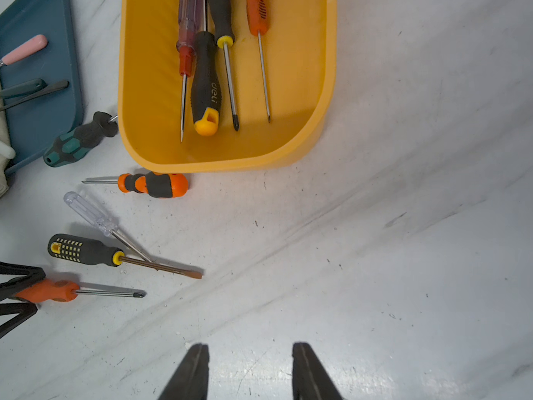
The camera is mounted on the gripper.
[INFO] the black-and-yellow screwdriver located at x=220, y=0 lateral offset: Left: 0.028 metres
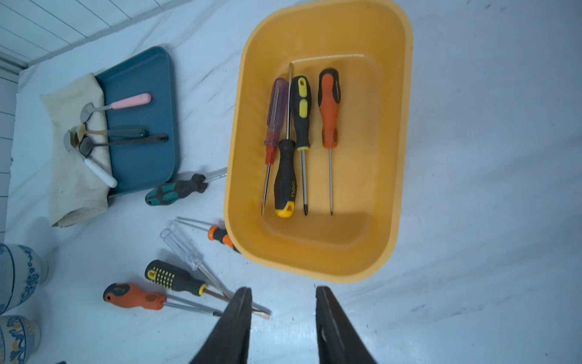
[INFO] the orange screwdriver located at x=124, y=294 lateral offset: Left: 0.238 metres
